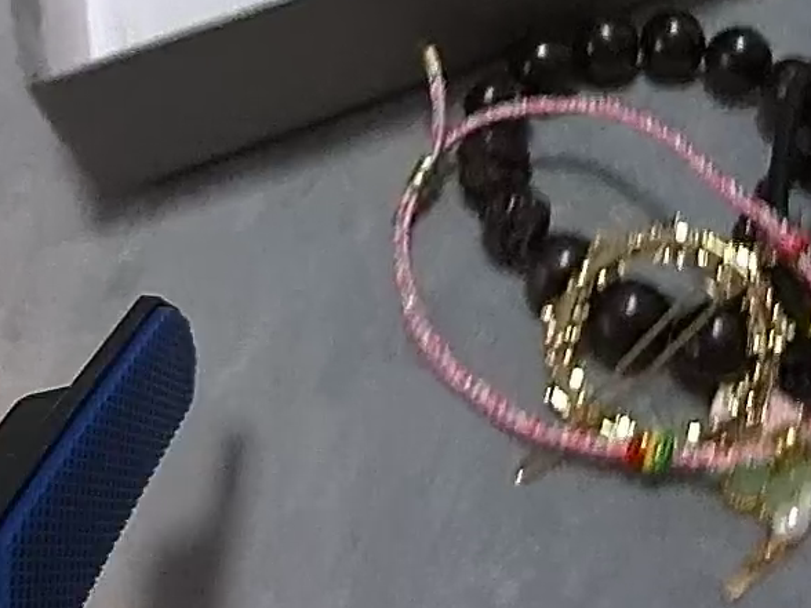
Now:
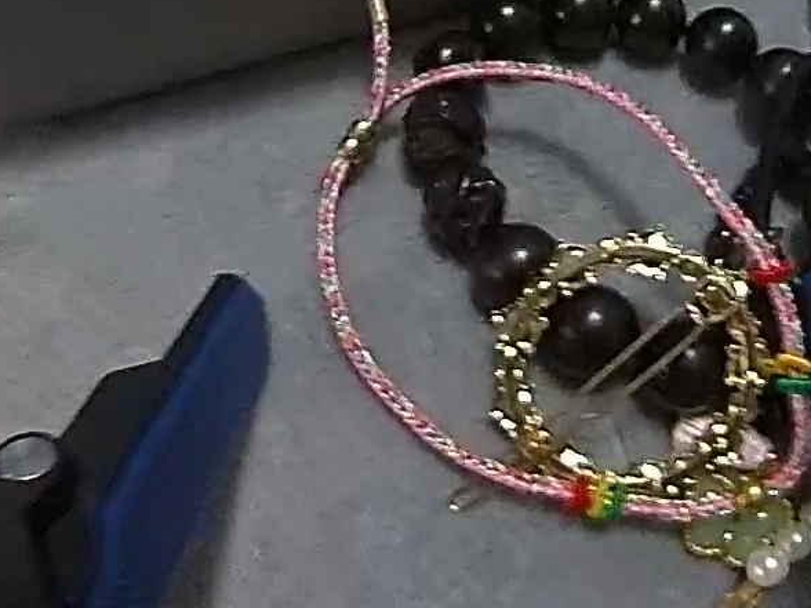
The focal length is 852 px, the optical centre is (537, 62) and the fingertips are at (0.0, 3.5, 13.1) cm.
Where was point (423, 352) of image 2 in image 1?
[484, 347]
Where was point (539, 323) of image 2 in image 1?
[582, 312]
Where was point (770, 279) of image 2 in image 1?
[791, 257]
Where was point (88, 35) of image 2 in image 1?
[180, 105]
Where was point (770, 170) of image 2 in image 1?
[784, 166]
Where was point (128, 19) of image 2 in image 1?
[214, 89]
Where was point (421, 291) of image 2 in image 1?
[481, 296]
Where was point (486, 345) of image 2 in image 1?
[537, 337]
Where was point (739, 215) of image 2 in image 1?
[760, 209]
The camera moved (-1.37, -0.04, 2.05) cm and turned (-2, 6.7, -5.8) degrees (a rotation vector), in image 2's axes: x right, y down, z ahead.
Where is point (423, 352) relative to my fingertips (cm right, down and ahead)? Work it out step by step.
In image 1: (484, 347)
Lens distortion: small
Corrected for the turn = (484, 347) rotated by (2, -6.7, 5.8) degrees = (357, 307)
Shift in x = 357 - 423 = -66 px
Pixels from centre = 357 - 537 = -180 px
Depth = (focal length * move right - pixels from centre * move ahead) / shift = (852 * (-1.37) - (-180) * 2.05) / (-66) = (-1167.24 - (-369)) / (-66) = -798.24 / (-66) = 12.1 cm
Right of the camera ~ -1.7 cm
Down from the camera ~ 4.3 cm
Offset = (right, down, depth) - fingertips = (-1.7, 4.3, 12.1) - (0.0, 3.5, 13.1) = (-1.7, 0.8, -1.0) cm
Between the fingers? yes
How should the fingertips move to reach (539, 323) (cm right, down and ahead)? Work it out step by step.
In image 1: (582, 312)
Lens distortion: small
Corrected for the turn = (582, 312) rotated by (2, -6.7, 5.8) degrees = (459, 279)
Shift in x = 459 - 539 = -80 px
Pixels from centre = 459 - 537 = -78 px
Depth = (focal length * move right - pixels from centre * move ahead) / shift = (852 * (-1.37) - (-78) * 2.05) / (-80) = (-1167.24 - (-159.9)) / (-80) = -1007.34 / (-80) = 12.6 cm
Right of the camera = (x - centre x) * depth / focal length = (539 - 537) * 12.6 / 852 = 0.0 cm
Down from the camera = (y - centre y) * depth / focal length = (323 - 62) * 12.6 / 852 = 3.9 cm
Offset = (right, down, depth) - fingertips = (0.0, 3.9, 12.6) - (0.0, 3.5, 13.1) = (0.0, 0.4, -0.5) cm
Between the fingers? yes
